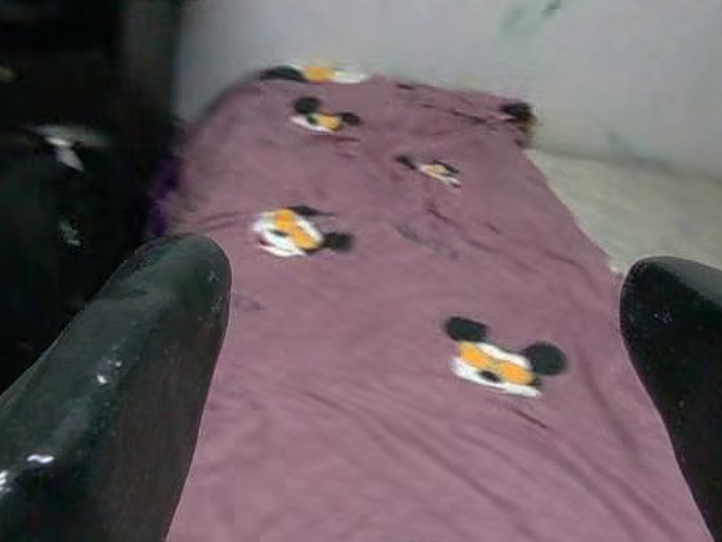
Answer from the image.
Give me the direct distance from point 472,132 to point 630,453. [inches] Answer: 31.8 inches
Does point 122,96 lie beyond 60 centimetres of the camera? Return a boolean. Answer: True
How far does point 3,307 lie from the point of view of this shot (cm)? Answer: 92.0 centimetres
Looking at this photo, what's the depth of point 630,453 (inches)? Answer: 24.1 inches
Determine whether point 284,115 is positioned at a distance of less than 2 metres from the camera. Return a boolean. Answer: True
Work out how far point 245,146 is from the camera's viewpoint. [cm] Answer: 103.3 centimetres
